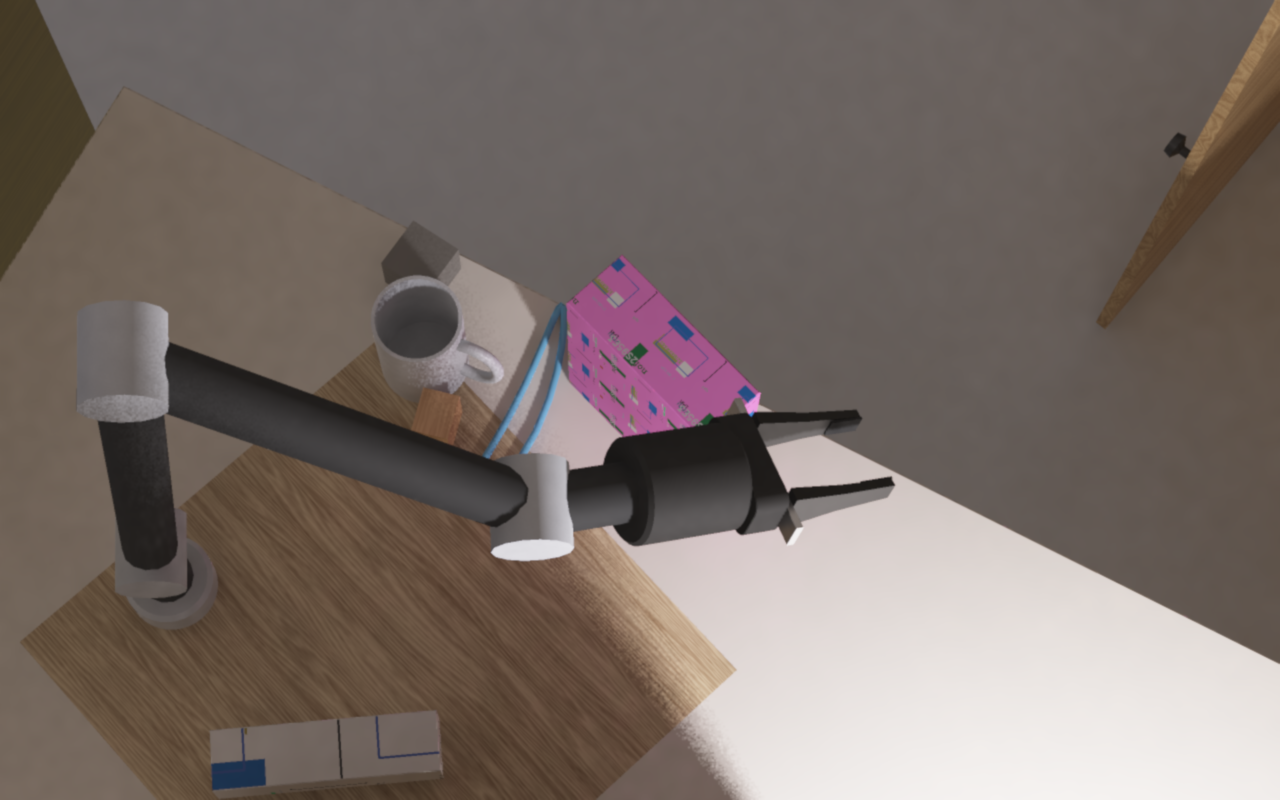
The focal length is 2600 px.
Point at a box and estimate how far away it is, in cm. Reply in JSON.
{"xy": [326, 754], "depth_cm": 200.1}
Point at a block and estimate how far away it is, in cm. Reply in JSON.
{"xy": [421, 257], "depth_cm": 211.7}
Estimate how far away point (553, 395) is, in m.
2.126
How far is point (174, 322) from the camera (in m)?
2.144
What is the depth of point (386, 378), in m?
2.117
